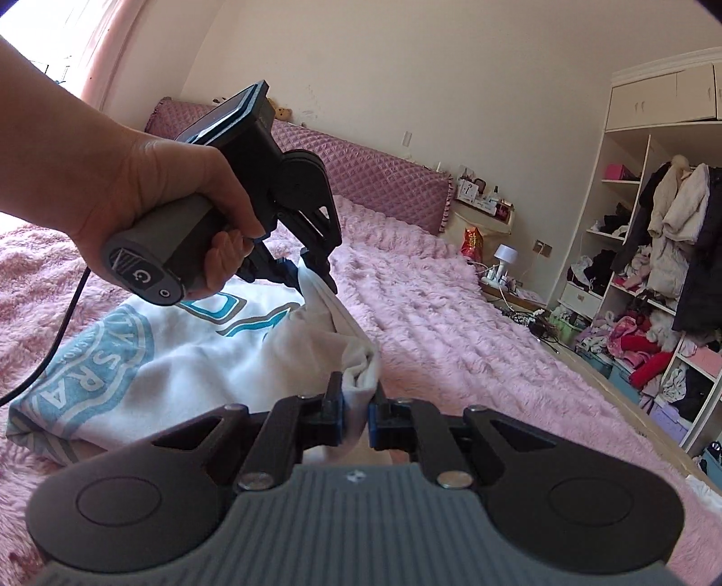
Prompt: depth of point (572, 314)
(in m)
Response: around 2.18m

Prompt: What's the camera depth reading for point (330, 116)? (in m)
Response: around 2.00m

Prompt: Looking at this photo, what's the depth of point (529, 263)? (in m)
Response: around 2.31m

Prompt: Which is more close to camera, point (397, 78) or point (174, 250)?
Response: point (174, 250)

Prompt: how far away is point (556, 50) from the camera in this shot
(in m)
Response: around 1.76m

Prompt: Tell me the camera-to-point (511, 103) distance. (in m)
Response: around 1.94m

